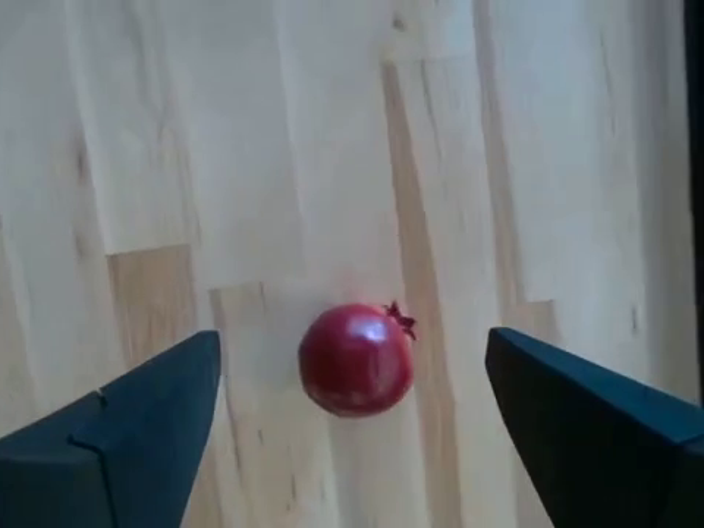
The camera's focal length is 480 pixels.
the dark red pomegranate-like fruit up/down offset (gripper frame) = Down 5 cm
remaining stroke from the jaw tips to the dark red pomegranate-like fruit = 7 cm
